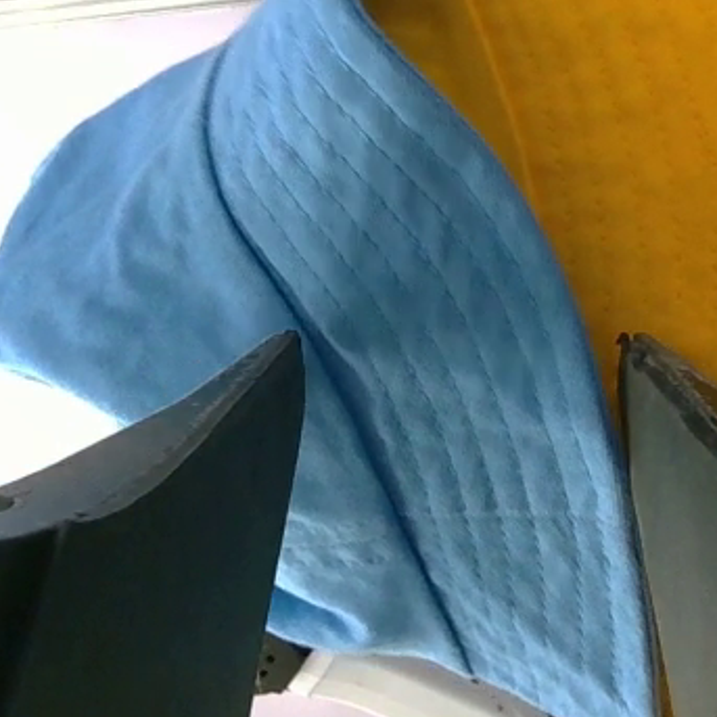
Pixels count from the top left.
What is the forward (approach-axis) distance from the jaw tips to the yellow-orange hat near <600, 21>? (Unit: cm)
5
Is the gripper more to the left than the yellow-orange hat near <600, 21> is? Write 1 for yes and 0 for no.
1
